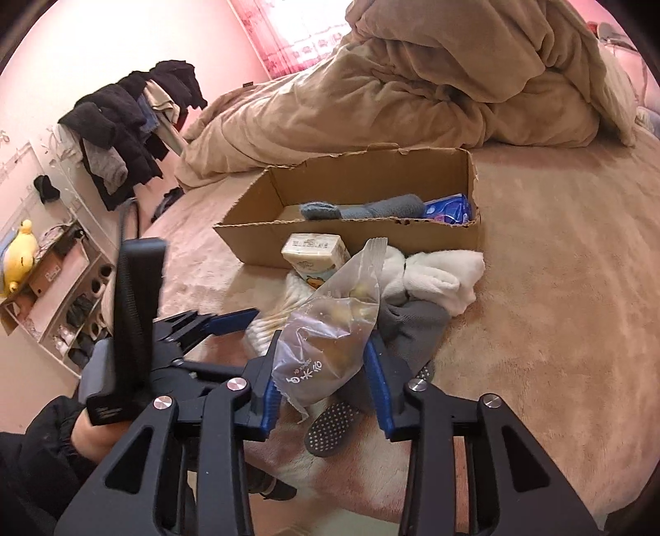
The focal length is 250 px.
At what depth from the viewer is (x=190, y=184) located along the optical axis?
781 mm

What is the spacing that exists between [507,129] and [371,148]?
27.3cm

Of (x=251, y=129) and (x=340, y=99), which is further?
(x=251, y=129)

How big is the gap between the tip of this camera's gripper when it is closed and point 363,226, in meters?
0.084

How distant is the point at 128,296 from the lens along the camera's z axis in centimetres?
9.7

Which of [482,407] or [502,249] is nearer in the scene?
[482,407]

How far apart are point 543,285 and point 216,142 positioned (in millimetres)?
755

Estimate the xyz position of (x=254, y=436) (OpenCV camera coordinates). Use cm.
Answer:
(-2.2, 5.2, 6.5)

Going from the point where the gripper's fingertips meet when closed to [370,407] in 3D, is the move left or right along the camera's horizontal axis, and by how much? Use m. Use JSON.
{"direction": "right", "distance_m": 0.027}

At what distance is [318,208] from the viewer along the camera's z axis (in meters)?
0.180

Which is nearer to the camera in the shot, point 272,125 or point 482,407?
point 482,407

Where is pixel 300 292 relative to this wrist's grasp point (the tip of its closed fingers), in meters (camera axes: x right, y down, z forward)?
(-0.022, -0.019, 0.078)

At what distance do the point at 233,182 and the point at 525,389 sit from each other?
69.5cm

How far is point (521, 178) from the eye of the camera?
242 mm

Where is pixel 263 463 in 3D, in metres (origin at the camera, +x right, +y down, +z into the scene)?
(-0.051, 0.158, 0.160)

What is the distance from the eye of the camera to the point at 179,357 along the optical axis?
14.0 centimetres

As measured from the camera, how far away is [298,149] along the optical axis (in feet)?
1.527

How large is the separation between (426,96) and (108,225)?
74.01 inches

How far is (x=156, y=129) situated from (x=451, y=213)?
1923mm

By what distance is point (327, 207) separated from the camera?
0.588 ft

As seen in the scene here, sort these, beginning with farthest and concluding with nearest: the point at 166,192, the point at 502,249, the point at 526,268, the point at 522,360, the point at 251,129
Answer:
1. the point at 166,192
2. the point at 251,129
3. the point at 502,249
4. the point at 526,268
5. the point at 522,360

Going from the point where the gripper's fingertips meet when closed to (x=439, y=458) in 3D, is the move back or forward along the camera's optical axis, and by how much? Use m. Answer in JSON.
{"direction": "back", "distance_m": 0.084}

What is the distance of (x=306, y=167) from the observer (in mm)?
298

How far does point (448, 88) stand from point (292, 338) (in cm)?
45.2

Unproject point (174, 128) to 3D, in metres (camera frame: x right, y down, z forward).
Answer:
(-1.072, -1.004, 1.356)

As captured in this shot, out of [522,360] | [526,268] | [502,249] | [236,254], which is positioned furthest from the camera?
[236,254]

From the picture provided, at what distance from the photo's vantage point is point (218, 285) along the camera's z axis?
29.8 centimetres
